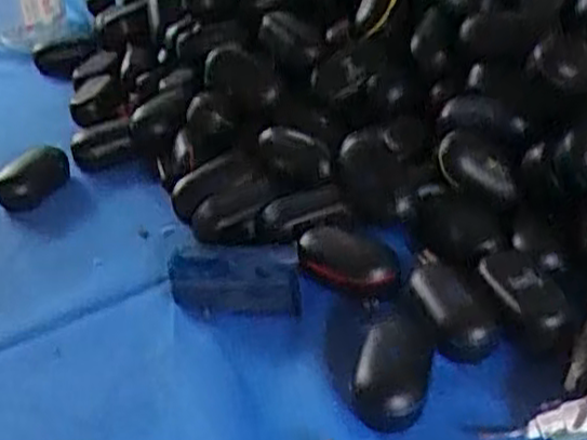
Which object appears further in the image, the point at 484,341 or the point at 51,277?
the point at 51,277

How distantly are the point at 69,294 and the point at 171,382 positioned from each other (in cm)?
11.3

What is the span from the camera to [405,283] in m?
0.46

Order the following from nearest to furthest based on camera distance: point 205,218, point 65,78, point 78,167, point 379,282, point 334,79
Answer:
point 379,282, point 205,218, point 334,79, point 78,167, point 65,78

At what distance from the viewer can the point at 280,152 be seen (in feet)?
1.86

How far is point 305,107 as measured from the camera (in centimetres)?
58.5

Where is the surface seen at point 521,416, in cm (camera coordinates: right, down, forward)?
(11.0, 9.5, 39.4)

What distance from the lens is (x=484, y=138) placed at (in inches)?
20.19

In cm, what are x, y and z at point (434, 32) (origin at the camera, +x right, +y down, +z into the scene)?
(10.3, -13.7, 59.6)

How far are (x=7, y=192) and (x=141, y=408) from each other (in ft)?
0.89

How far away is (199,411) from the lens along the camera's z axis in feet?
1.38

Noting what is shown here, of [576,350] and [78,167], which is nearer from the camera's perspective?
[576,350]

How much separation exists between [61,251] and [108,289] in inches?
3.04

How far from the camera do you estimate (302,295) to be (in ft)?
1.58

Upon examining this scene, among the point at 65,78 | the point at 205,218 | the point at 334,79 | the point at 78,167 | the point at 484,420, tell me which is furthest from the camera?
the point at 65,78

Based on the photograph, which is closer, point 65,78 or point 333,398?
point 333,398

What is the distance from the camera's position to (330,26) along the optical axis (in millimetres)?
644

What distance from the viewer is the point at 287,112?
0.57 metres

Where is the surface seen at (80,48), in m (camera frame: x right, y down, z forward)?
(-0.214, -0.173, 0.804)

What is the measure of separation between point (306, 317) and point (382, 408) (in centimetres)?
9.0

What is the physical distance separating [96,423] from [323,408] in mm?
121

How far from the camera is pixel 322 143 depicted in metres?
0.55

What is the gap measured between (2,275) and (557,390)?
14.15 inches
